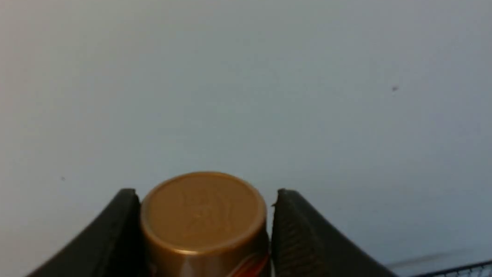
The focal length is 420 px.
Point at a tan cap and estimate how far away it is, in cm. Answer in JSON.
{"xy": [203, 208], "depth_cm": 10.0}
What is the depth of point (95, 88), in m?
0.26
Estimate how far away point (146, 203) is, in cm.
10.2
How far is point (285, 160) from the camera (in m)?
0.33
